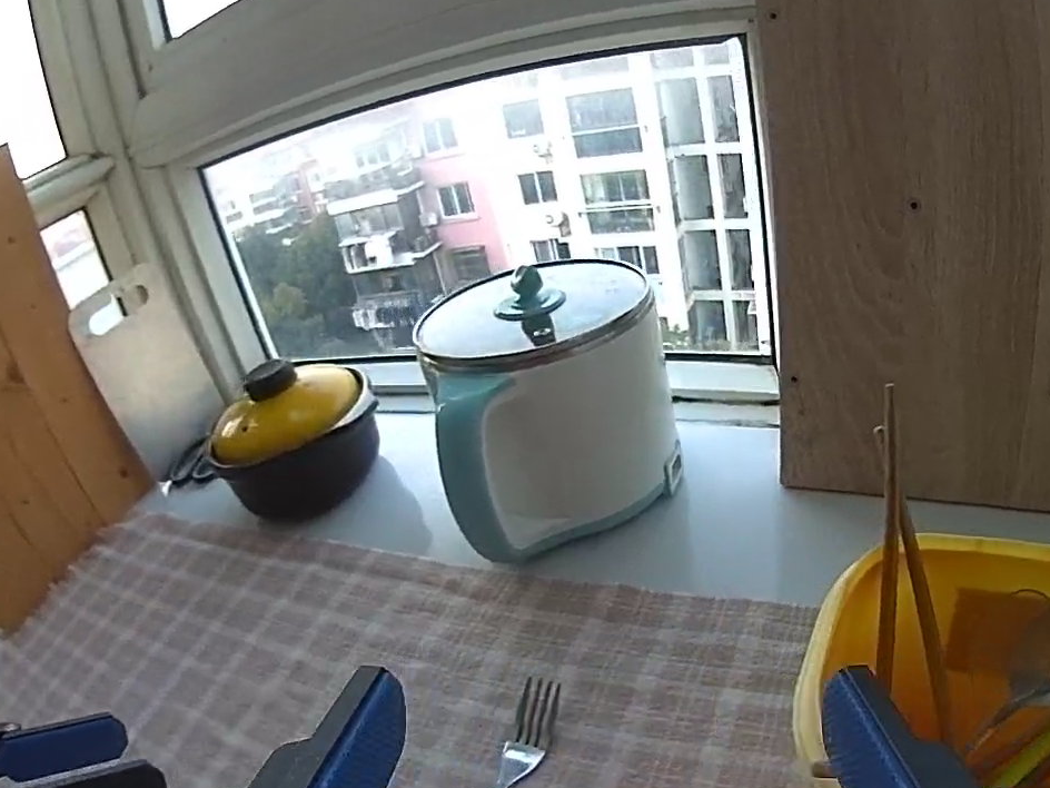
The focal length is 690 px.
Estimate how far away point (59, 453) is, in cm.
55.2
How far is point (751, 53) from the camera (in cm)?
42.4
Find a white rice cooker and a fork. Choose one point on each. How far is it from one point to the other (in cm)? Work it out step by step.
White rice cooker: pixel (544, 363), depth ~ 39.8 cm
Fork: pixel (537, 705), depth ~ 37.4 cm
Offset in the image plane ~ 19.7 cm
Depth offset = 39.8 - 37.4 = 2.4 cm
Total distance = sqrt(offset in the image plane**2 + depth offset**2) = sqrt(19.7**2 + 2.4**2) = 19.8 cm
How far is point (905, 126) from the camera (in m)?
0.340
